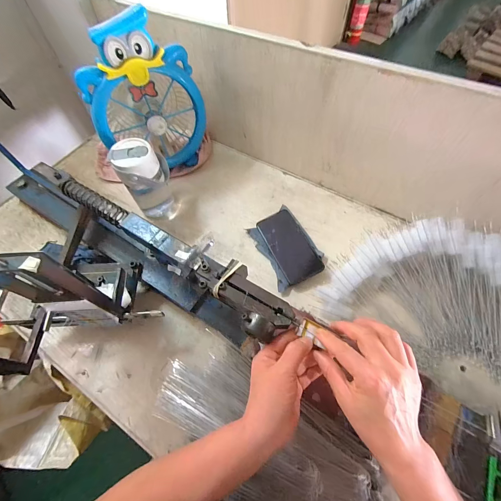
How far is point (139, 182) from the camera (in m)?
0.52
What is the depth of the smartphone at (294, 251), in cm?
54.7
